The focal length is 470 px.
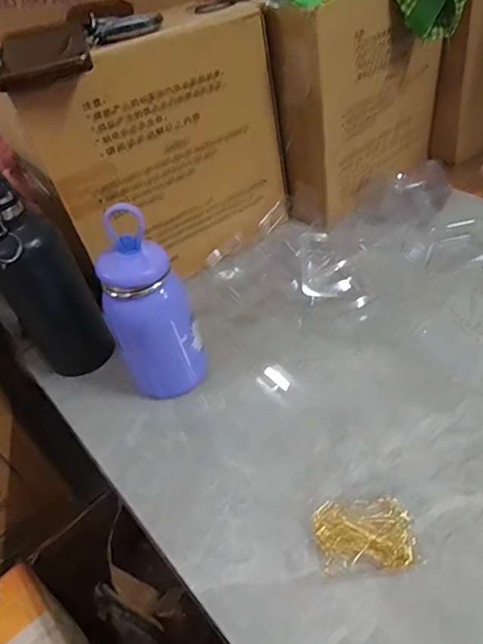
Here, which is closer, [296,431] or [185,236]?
[296,431]

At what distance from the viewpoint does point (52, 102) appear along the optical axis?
0.430 m

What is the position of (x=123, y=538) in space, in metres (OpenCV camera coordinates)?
(-0.151, 0.280, 0.640)

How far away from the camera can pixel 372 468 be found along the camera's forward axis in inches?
15.54

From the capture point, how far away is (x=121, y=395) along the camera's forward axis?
1.649 ft

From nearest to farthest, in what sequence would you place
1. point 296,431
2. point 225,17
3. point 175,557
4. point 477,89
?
1. point 175,557
2. point 296,431
3. point 225,17
4. point 477,89

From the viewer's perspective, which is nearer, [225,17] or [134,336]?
[134,336]

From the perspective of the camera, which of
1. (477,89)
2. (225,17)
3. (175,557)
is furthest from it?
(477,89)

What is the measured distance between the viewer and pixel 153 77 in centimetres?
47.5

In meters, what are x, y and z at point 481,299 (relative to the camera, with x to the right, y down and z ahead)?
(0.277, -0.026, 0.516)

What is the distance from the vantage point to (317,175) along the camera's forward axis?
24.20 inches

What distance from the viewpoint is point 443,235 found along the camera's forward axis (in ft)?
1.994

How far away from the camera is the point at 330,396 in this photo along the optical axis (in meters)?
0.455

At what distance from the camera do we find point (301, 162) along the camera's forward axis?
0.621 m

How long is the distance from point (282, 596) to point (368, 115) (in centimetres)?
55.7

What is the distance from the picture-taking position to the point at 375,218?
645 mm

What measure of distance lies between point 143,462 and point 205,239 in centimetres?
29.4

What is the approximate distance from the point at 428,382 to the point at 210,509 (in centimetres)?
23.4

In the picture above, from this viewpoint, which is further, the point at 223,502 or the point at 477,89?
the point at 477,89

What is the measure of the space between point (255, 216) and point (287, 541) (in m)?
0.417

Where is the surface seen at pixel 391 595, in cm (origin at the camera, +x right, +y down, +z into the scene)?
(10.5, 19.0, 32.4)

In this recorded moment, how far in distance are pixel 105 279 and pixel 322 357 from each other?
22.9 centimetres

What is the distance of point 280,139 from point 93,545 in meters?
0.686
